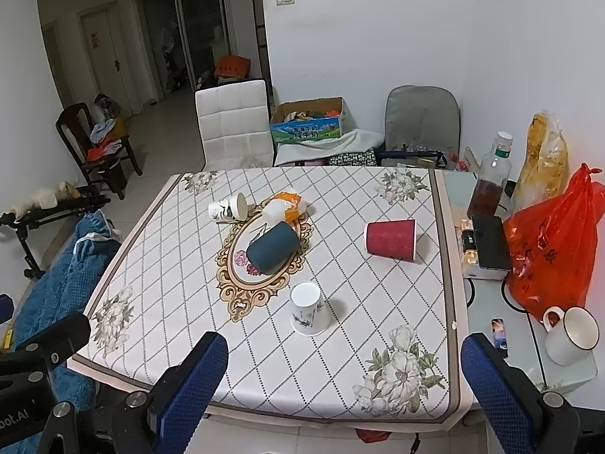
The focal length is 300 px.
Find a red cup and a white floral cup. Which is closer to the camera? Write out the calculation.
Red cup: at (391, 239), depth ≈ 61.7 cm
White floral cup: at (309, 310), depth ≈ 49.1 cm
Comparison: 49.1 < 61.7
Closer: white floral cup
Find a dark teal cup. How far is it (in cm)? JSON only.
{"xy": [272, 247], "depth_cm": 61.8}
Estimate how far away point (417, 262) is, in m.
0.66
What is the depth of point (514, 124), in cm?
84.6
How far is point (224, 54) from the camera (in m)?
3.56
